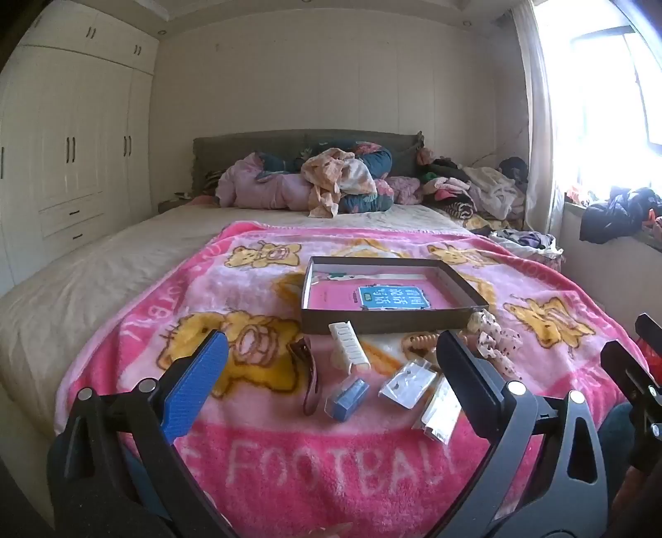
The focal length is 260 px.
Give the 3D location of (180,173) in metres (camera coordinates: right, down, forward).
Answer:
(-1.627, -0.973, 2.298)

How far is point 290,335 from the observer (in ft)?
1.151

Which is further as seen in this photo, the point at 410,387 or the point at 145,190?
the point at 145,190

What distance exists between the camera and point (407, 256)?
695mm

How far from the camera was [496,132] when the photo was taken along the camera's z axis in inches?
79.49

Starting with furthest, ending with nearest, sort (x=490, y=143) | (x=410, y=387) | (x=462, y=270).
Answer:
1. (x=490, y=143)
2. (x=462, y=270)
3. (x=410, y=387)

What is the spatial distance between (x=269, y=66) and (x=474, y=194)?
2.262 metres

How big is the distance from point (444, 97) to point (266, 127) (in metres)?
1.822

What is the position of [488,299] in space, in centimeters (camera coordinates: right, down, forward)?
(31.6, 7.3, 43.5)

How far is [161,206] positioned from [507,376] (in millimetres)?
2845

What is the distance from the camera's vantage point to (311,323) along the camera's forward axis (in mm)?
351

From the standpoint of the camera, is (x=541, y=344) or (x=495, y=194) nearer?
(x=541, y=344)

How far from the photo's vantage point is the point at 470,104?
6.545ft

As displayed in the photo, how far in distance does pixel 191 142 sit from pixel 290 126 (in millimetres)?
1084

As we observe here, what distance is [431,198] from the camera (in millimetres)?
1819

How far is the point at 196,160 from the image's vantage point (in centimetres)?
207.3

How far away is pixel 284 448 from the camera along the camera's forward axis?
190mm
